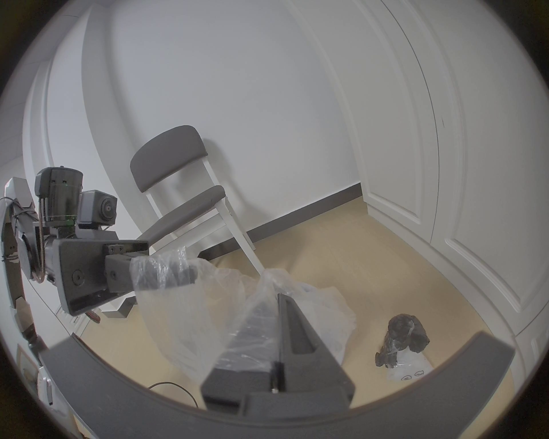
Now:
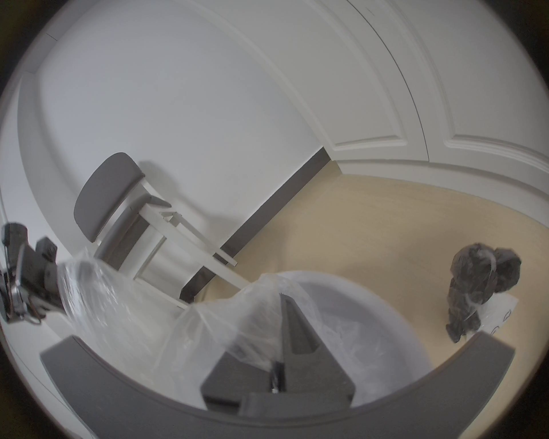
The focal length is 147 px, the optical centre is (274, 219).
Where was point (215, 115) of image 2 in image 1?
[283, 123]
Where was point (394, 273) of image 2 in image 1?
[365, 307]
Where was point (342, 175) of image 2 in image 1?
[366, 215]
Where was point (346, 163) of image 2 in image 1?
[373, 209]
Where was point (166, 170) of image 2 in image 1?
[225, 155]
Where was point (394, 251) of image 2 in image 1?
[372, 293]
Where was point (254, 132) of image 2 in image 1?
[309, 150]
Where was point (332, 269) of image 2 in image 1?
[326, 286]
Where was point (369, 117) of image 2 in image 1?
[402, 190]
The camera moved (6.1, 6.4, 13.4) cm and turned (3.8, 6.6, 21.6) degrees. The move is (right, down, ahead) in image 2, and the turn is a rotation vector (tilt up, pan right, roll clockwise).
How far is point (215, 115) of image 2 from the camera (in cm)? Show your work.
Same point in image 1: (283, 123)
Lens distortion: too large to triangulate
Depth by eye ~ 57.0 cm
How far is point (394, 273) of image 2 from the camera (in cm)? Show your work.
Same point in image 1: (365, 307)
Lens distortion: too large to triangulate
Depth by eye ~ 24.7 cm
